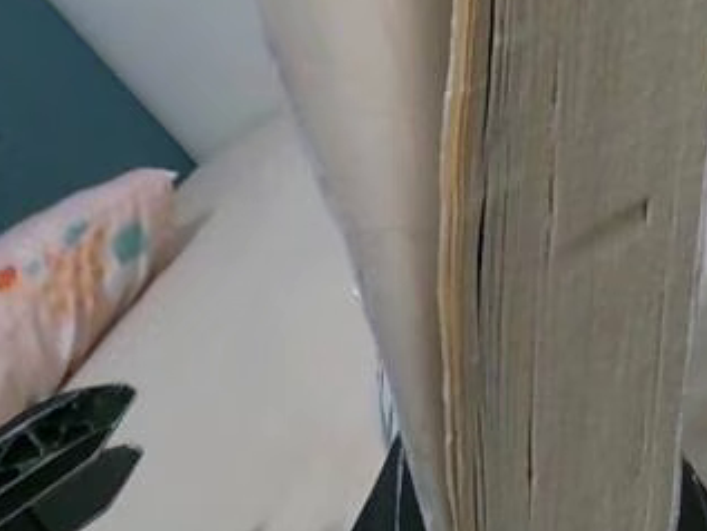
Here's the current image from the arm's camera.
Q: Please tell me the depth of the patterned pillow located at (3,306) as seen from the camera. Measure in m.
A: Around 0.952 meters.
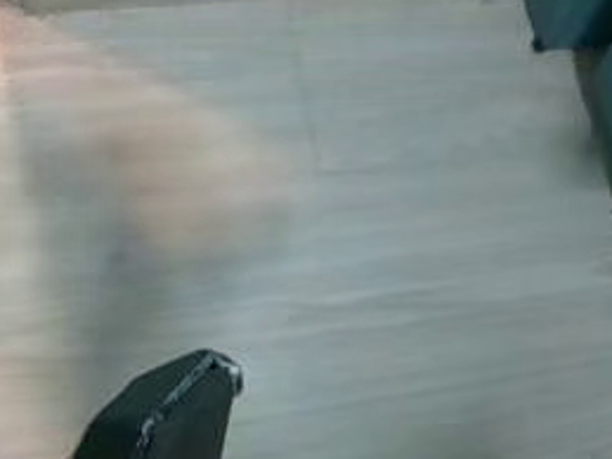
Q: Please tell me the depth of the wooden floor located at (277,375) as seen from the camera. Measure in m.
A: Around 0.750 meters.
